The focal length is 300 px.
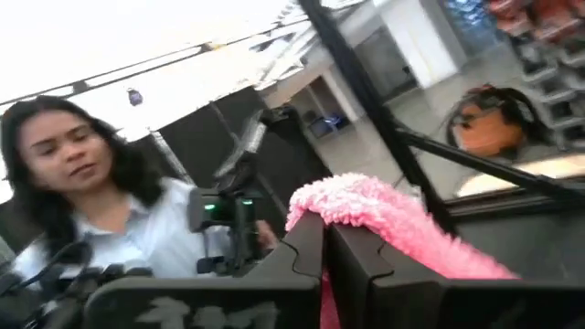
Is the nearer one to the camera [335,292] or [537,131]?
[335,292]

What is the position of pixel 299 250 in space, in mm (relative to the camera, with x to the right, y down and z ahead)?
(1, 20, 68)

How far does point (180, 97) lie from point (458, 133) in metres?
2.56

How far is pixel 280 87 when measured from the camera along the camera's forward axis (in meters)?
3.92

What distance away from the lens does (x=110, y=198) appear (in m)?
0.63

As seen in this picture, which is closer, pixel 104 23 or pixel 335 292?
pixel 335 292

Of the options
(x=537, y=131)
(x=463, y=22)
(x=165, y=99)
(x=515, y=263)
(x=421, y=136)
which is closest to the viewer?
(x=515, y=263)

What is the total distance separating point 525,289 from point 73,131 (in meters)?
0.72

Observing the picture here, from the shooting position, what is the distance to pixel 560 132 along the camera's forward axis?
5.737 feet

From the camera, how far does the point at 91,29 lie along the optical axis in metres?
2.47

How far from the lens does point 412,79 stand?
421.2cm

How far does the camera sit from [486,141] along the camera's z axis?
2.25 metres

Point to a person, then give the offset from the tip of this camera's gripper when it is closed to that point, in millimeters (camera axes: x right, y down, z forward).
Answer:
(92, 201), offset (-429, 56, 506)

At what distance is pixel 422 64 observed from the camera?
13.541ft

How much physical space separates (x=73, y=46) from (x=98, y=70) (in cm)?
25.0

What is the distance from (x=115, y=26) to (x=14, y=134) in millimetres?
2554

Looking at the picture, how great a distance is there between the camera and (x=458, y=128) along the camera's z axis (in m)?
2.42

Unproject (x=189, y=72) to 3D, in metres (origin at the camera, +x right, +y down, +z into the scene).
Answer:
(-1.056, -0.954, 3.025)
